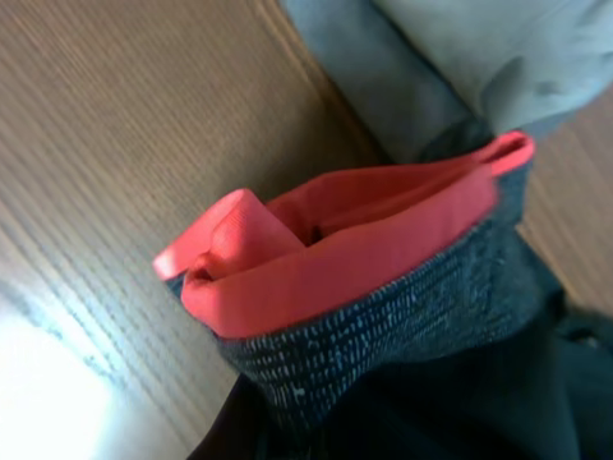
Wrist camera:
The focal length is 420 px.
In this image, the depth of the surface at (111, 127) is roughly 0.210 metres.
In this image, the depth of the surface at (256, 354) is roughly 0.077 metres.
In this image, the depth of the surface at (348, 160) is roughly 0.248 metres.
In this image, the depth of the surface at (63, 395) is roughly 0.200 metres.
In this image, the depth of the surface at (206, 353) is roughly 0.221 metres.
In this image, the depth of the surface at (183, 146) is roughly 0.221 metres.
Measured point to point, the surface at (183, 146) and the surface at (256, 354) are 0.169 metres apart.
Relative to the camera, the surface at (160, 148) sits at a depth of 0.217 metres.
